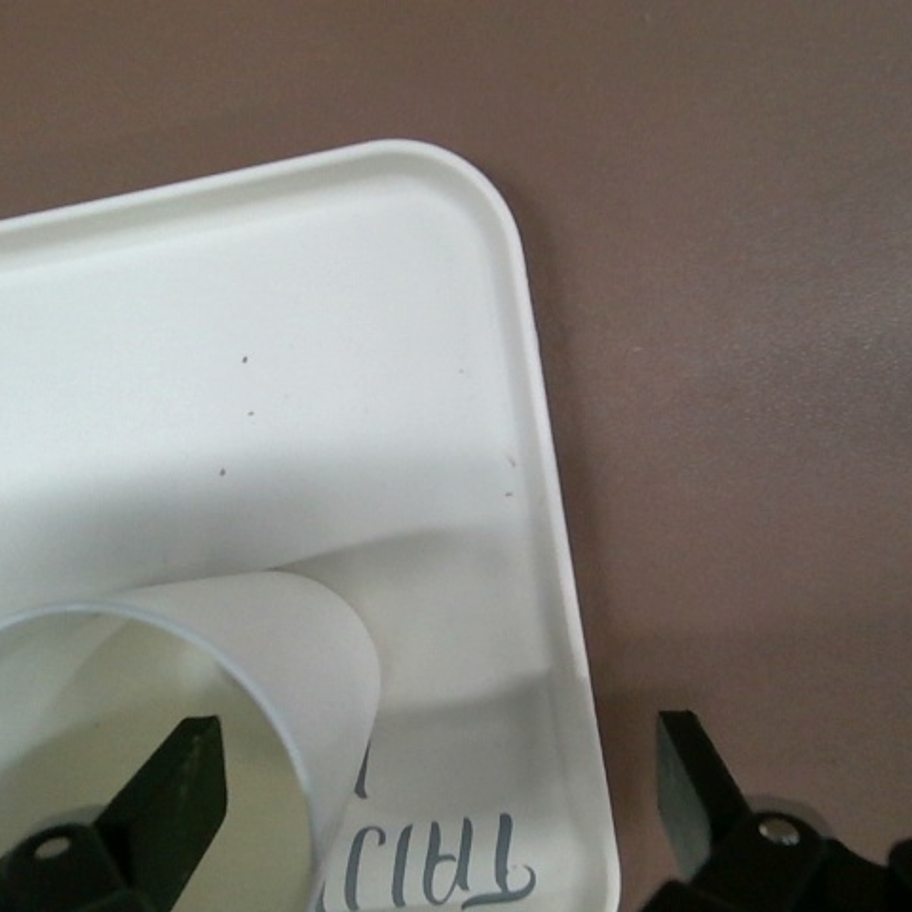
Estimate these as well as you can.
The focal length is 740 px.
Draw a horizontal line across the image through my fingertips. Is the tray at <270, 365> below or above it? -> above
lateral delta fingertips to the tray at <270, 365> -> 47mm to the left
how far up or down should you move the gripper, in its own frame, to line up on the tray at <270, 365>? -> 80mm up
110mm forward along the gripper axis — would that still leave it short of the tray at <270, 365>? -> no
